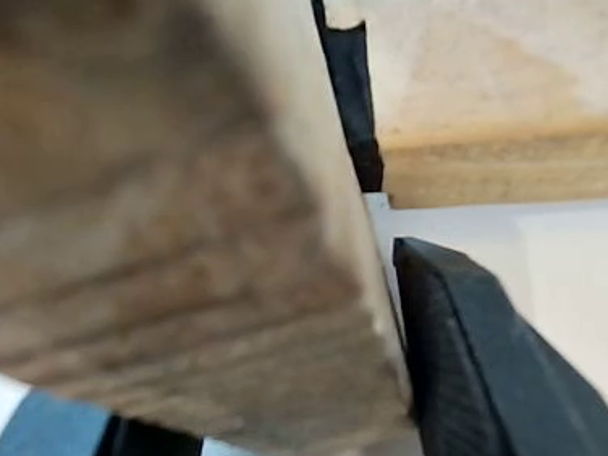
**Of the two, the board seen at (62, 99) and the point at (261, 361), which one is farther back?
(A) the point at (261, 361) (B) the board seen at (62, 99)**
(A)

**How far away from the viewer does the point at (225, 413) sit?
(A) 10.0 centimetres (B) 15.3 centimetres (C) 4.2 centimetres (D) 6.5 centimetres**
(D)

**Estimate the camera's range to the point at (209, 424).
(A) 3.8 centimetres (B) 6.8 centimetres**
(B)

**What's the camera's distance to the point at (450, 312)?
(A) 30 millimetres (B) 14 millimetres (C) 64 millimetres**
(C)

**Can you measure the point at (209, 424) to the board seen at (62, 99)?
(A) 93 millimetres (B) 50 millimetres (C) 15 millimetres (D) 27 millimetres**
(B)

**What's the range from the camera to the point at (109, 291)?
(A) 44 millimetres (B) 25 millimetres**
(A)

